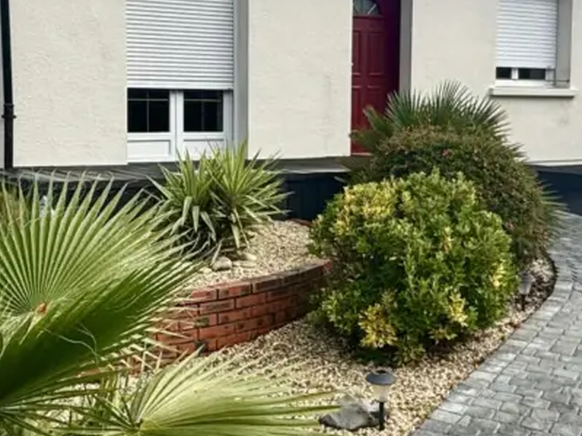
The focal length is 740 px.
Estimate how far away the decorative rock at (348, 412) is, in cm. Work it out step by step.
Endpoints: (319, 417), (386, 423)
True span ≈ 40.3 cm
Span in pixels = sqrt((386 - 319)^2 + (423 - 417)^2) = 67 px
Depth = focal length * true span / span in pixels = 740 * 40.3 / 67 = 445.1 cm
